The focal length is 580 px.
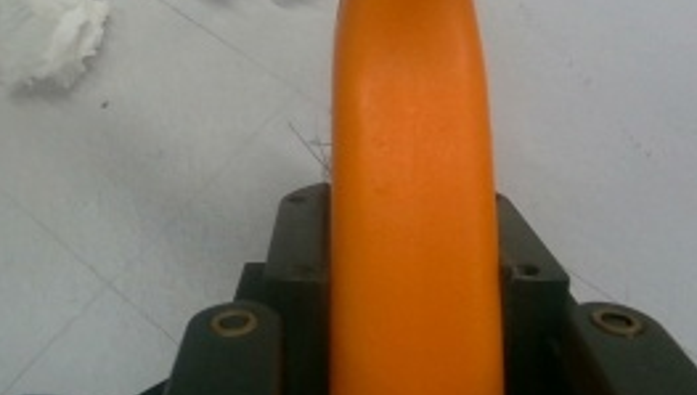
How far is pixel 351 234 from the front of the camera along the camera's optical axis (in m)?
0.08

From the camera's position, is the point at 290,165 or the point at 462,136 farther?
the point at 290,165

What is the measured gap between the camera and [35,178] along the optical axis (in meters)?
0.19

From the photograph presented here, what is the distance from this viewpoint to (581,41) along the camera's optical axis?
22.5 cm

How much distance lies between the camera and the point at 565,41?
8.86 inches

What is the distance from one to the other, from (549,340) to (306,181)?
0.414ft

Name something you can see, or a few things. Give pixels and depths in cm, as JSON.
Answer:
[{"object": "orange handle", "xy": [414, 147], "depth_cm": 7.9}]

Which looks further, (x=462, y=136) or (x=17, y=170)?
(x=17, y=170)

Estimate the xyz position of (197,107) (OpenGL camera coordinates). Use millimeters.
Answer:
(-54, 32, -204)

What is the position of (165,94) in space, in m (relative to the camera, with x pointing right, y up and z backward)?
(-0.066, 0.037, -0.206)

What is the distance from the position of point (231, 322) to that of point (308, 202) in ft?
0.11

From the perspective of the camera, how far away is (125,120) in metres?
0.20

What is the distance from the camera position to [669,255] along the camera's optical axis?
0.19 meters

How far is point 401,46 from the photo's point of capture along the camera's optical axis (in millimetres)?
83

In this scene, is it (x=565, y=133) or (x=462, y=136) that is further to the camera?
(x=565, y=133)

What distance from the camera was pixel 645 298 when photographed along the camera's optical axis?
0.598 feet
